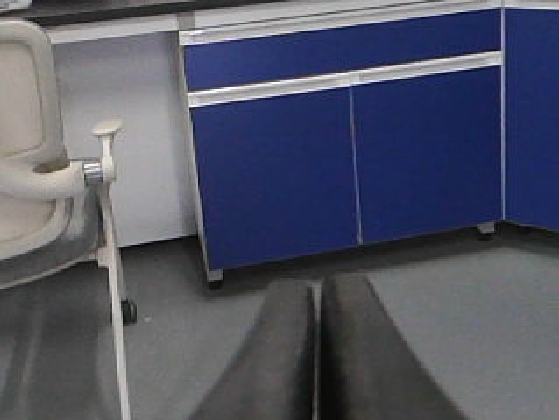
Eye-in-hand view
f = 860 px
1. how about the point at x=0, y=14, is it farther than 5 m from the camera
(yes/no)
no
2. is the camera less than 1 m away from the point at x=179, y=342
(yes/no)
no
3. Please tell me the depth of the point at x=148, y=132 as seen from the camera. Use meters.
2.30 m
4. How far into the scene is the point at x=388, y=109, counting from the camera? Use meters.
2.06 m
